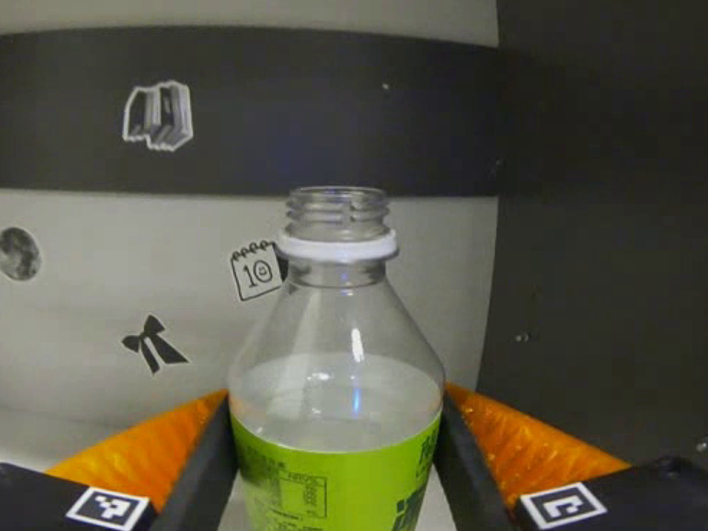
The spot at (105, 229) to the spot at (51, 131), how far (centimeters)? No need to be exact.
approx. 8 centimeters
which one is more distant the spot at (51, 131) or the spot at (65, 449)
the spot at (65, 449)
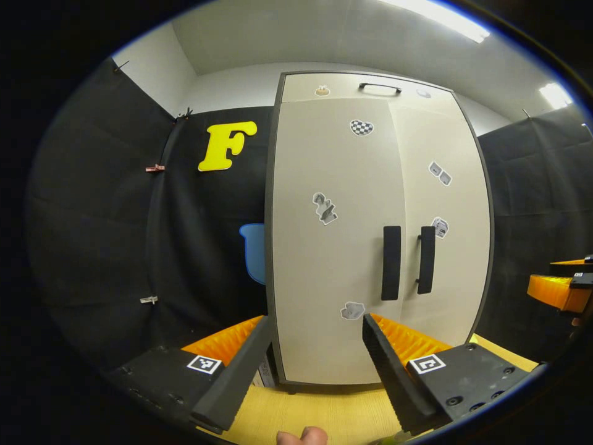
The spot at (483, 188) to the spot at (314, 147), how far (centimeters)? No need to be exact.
approx. 42 centimeters
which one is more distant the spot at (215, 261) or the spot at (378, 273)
the spot at (215, 261)
